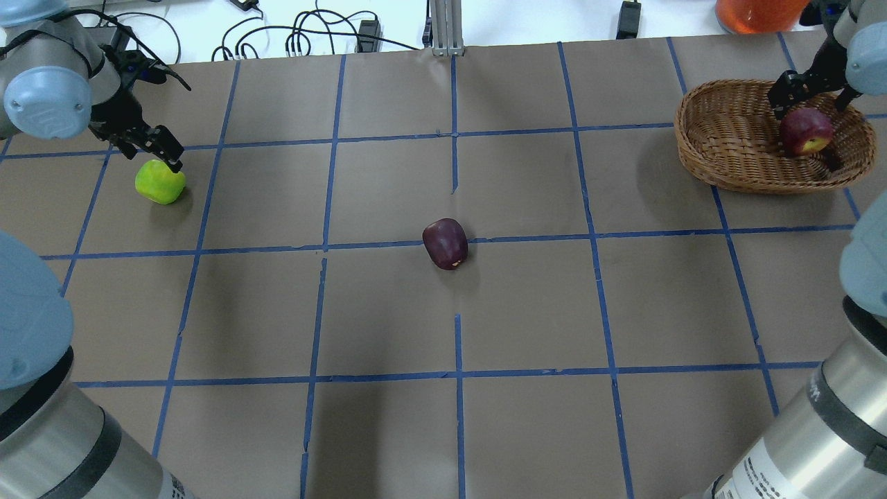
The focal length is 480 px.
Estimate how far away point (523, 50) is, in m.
1.060
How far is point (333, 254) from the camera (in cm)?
89.0
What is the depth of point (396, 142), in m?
0.983
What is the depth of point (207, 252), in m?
0.904
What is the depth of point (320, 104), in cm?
103.6
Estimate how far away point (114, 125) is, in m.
0.714
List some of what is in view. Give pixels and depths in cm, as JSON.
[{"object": "aluminium frame post", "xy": [445, 15], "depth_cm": 97.2}, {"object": "black power adapter", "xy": [628, 24], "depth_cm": 115.2}]
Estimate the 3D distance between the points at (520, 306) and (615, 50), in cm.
62.1
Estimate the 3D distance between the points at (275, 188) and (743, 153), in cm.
89.5
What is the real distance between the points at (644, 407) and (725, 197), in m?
0.426
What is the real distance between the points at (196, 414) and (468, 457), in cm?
44.2
